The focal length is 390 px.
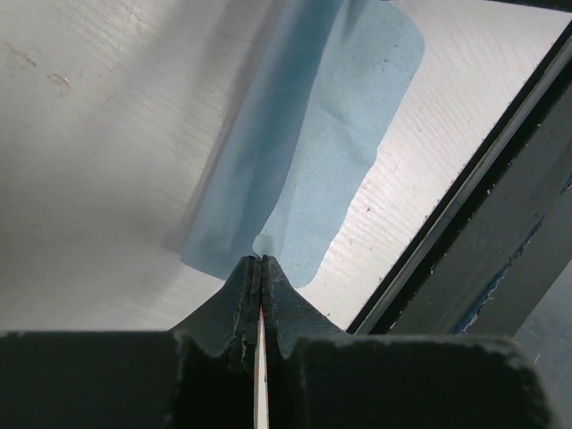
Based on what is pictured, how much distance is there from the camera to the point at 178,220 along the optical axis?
16.3cm

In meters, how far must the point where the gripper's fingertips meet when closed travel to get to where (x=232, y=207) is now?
0.036

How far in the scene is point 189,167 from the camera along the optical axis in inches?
6.21

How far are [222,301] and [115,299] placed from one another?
0.089 metres

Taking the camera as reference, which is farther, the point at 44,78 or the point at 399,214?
the point at 399,214

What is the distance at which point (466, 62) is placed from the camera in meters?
0.206

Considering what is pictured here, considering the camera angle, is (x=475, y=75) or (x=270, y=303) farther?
(x=475, y=75)

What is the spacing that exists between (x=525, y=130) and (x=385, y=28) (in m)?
0.137

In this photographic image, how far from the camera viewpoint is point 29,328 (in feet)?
0.488

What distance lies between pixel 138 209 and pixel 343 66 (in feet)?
0.356

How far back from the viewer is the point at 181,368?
0.104 feet

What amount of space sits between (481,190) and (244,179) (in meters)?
0.166

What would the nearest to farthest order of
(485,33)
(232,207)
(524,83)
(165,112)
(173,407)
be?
(173,407) < (165,112) < (232,207) < (485,33) < (524,83)

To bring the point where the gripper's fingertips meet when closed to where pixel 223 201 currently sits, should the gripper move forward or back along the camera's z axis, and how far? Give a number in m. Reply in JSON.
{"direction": "forward", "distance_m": 0.020}

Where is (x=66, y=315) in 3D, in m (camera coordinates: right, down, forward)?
(-0.091, 0.041, 0.154)

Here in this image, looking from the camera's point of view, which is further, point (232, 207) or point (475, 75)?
point (475, 75)

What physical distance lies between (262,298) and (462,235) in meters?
0.199

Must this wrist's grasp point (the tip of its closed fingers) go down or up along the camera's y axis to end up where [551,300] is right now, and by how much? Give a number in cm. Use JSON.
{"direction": "down", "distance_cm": 5.2}

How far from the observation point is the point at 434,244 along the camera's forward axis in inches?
10.01

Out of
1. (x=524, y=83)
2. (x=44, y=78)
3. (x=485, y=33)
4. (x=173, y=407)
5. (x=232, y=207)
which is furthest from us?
(x=524, y=83)

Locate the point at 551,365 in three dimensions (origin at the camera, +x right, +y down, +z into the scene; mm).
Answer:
(251, 143, 375)

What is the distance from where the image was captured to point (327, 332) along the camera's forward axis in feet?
0.258

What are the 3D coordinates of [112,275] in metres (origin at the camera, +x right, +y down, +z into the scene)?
(-0.073, 0.026, 0.157)

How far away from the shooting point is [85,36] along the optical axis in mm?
128

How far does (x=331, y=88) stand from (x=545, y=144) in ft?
0.579

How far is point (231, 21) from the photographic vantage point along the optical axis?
0.485ft

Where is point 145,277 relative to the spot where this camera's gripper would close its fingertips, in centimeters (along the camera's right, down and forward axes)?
(-5.1, 0.7, 1.5)
